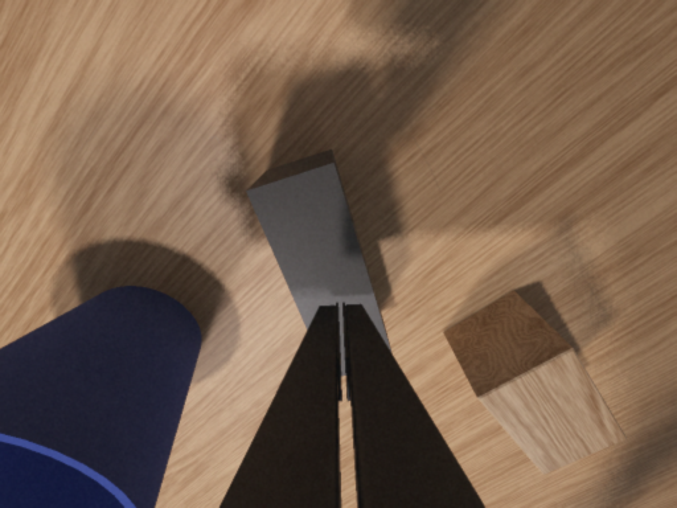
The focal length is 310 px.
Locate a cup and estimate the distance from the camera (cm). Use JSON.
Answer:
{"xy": [95, 402], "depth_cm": 9.5}

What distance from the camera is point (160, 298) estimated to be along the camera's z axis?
15.3 cm

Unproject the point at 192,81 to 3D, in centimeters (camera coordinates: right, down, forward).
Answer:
(-5.6, -6.6, 11.9)

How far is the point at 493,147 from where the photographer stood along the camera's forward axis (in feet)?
0.438

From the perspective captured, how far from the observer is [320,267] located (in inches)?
4.45

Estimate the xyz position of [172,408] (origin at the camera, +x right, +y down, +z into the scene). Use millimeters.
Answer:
(-65, 61, 123)

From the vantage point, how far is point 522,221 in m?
0.148

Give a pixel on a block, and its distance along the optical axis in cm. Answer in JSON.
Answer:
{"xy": [315, 238], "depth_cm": 10.8}

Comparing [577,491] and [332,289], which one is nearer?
[332,289]

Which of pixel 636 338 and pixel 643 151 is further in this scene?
pixel 636 338

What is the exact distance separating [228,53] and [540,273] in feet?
0.568

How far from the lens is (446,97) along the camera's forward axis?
125 mm

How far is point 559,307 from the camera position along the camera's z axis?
170 millimetres

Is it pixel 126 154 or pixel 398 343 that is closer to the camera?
pixel 126 154

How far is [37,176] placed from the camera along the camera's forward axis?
0.132 metres

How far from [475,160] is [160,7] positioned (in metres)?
0.133

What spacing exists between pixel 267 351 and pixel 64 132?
13.5 centimetres

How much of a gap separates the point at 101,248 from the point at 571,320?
0.808ft

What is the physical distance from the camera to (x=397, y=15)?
0.370ft
